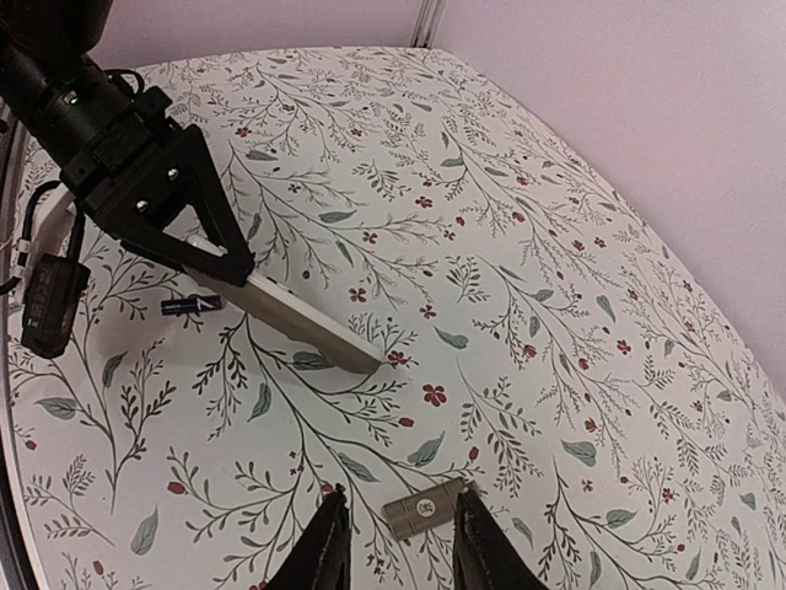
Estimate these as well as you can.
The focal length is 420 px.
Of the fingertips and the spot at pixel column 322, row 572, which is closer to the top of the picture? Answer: The fingertips.
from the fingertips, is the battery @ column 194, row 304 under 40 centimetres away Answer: Yep.
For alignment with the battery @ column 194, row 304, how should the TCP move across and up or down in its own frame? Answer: Left by 13.6 centimetres, down by 3.2 centimetres.
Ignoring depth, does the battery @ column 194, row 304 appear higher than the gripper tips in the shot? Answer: Yep.
